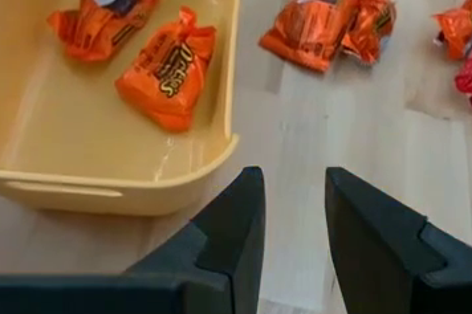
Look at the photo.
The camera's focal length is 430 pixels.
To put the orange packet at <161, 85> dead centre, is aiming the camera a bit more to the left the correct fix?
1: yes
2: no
1: yes
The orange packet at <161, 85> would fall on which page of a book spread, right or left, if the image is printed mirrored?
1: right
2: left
1: right
